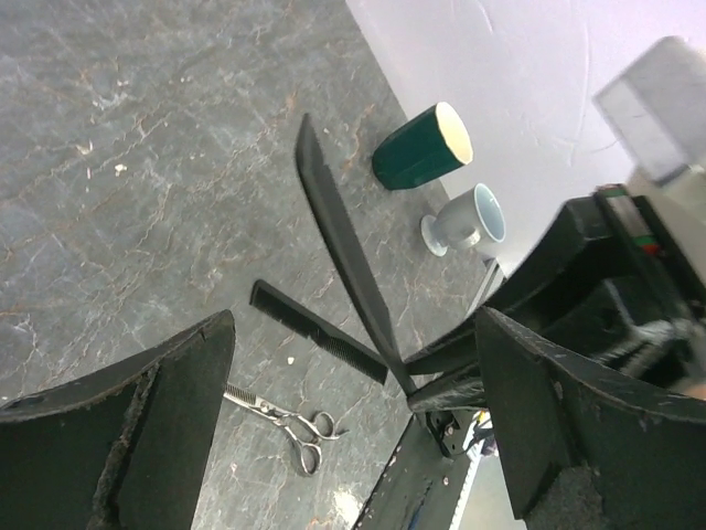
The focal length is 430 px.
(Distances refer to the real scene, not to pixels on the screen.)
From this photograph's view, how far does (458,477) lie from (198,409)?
1.543ft

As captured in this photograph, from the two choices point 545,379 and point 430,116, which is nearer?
point 545,379

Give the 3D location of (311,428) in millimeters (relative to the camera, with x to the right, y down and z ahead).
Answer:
(-41, 139, 370)

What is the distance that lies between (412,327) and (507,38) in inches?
17.83

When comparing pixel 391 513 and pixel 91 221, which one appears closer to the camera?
pixel 91 221

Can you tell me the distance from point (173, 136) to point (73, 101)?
0.073 meters

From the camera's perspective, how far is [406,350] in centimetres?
51.3

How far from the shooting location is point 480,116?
2.293 feet

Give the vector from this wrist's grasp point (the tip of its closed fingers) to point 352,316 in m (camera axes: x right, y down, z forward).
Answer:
(-0.006, 0.034, 0.308)

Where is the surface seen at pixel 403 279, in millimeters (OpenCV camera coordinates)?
(56, 17, 553)

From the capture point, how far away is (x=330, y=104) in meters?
0.552

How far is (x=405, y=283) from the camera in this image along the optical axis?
55.5 cm

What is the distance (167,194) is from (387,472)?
0.326 m

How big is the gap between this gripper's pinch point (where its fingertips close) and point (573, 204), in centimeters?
9.2

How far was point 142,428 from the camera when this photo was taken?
0.086 metres

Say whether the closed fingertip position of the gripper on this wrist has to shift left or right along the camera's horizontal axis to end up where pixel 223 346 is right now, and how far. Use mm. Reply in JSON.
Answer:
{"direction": "left", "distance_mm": 41}

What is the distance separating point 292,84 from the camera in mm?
504

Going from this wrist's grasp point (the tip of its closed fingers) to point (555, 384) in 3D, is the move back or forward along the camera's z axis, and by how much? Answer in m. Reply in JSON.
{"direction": "back", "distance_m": 0.061}

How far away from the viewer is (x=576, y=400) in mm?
80

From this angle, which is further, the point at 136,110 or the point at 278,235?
the point at 278,235

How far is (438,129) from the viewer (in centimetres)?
50.4

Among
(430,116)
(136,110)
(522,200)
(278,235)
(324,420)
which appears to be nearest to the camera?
(136,110)

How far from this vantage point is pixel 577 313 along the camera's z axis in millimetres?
155

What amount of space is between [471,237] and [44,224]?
45.0 cm

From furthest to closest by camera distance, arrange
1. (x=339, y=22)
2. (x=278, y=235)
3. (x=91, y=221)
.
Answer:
(x=339, y=22) > (x=278, y=235) > (x=91, y=221)

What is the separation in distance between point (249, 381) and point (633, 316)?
282 millimetres

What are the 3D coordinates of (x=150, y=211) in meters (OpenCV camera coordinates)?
(-0.157, -0.041, 0.323)
